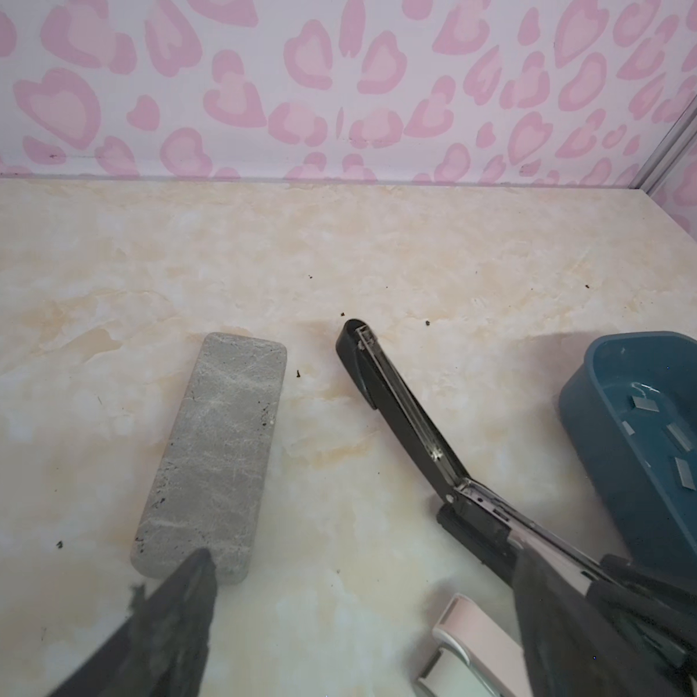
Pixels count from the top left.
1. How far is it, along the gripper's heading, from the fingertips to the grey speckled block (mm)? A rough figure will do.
approximately 140 millimeters
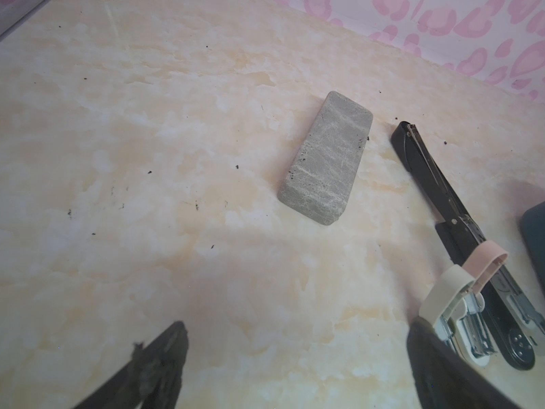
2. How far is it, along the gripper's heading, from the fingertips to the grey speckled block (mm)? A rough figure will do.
approximately 170 millimeters
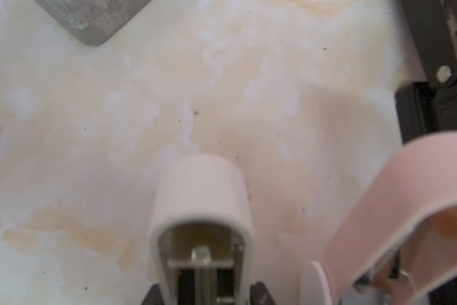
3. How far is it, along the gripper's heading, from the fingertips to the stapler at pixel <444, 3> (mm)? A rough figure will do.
approximately 64 millimeters
